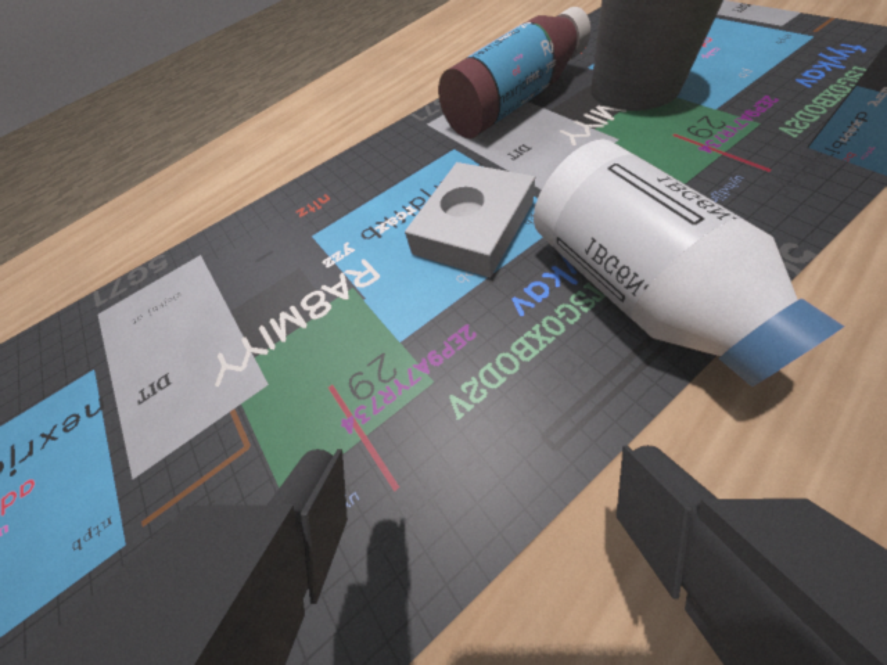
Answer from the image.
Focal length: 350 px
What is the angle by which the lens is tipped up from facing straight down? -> 32 degrees
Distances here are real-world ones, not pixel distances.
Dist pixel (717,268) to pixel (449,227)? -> 11.5 centimetres
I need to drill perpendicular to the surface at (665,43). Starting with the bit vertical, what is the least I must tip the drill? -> 86 degrees
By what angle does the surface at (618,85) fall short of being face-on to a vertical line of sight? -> 85 degrees
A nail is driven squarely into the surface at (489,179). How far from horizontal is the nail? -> 90 degrees
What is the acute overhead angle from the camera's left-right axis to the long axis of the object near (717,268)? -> 61 degrees
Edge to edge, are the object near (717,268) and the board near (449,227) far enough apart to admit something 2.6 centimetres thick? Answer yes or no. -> no
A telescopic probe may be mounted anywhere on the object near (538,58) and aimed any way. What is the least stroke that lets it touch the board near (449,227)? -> 4.3 centimetres
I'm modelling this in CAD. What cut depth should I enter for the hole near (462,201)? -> 1.0 centimetres
